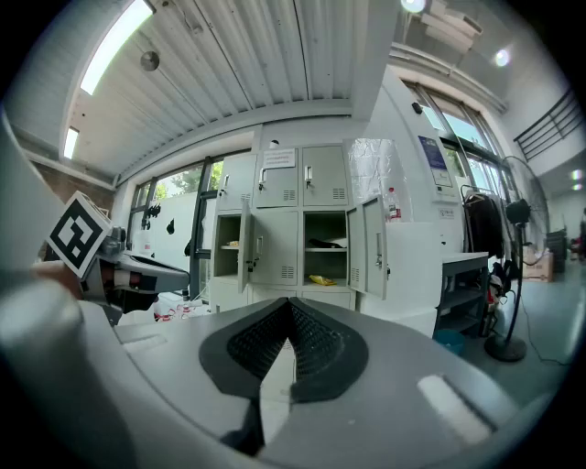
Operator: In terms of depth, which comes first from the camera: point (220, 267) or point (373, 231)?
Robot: In the depth comparison of point (220, 267) and point (373, 231), the closer one is point (373, 231).
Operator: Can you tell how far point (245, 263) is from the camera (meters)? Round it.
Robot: Point (245, 263) has a depth from the camera of 0.62 m.
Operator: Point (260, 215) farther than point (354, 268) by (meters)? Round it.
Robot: Point (260, 215) sits deeper in the scene than point (354, 268), by 0.15 m.
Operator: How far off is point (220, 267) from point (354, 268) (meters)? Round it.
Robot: Going straight from point (354, 268) to point (220, 267) covers 0.82 m.
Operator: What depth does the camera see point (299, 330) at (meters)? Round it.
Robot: The distance from the camera to point (299, 330) is 0.09 m.
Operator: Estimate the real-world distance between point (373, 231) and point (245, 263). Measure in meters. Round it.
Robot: Between point (373, 231) and point (245, 263), the distance is 0.59 m.
